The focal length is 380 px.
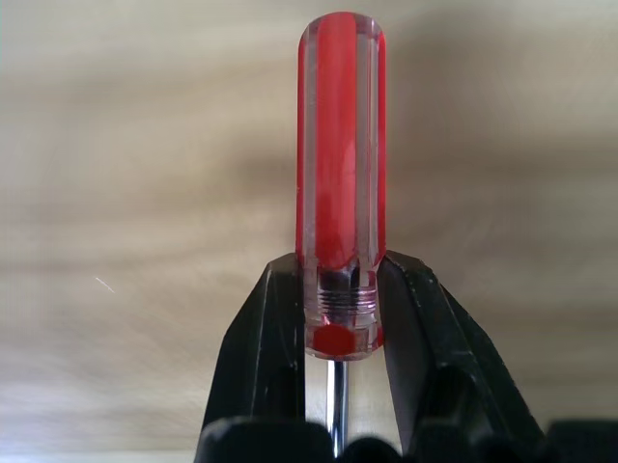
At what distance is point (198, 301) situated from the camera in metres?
0.14

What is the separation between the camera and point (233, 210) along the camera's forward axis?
14.4 centimetres

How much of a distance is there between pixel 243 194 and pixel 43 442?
123 millimetres

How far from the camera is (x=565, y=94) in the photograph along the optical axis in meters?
0.13

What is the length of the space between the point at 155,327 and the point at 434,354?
0.11 meters

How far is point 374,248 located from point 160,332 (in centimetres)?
9.3

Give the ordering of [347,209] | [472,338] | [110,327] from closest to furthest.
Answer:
[472,338] < [347,209] < [110,327]

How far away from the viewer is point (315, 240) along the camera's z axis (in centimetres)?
9.6

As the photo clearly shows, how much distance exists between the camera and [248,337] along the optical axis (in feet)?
0.23

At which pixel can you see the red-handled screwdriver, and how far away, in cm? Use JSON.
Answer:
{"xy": [340, 202], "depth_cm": 9.4}

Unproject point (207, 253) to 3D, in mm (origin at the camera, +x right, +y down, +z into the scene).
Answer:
(-39, 8, 145)

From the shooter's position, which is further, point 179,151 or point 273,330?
point 179,151

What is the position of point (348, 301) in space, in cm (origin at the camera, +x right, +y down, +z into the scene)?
(1.0, 1.7, 9.6)

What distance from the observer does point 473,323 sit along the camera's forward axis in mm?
70

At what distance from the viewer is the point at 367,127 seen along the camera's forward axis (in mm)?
94

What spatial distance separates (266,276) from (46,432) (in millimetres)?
126

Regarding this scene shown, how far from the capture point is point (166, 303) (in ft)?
0.47

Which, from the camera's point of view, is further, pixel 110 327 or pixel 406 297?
pixel 110 327
